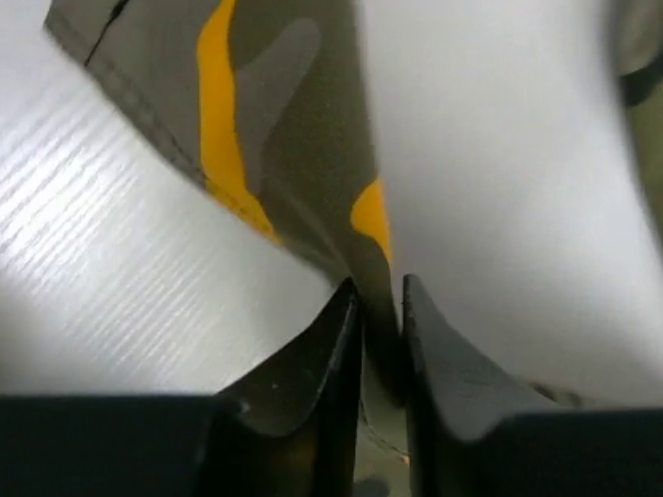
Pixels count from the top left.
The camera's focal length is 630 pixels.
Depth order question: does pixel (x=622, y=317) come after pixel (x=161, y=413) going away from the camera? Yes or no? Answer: yes
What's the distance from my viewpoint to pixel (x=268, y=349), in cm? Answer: 29.5 centimetres
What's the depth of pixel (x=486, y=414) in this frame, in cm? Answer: 7.1 centimetres
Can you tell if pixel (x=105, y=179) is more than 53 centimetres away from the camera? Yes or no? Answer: no
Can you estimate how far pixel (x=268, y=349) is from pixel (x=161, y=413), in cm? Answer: 26.3 centimetres
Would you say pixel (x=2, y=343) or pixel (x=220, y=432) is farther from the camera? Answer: pixel (x=2, y=343)
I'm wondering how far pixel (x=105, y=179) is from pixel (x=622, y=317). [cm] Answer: 27.7 centimetres
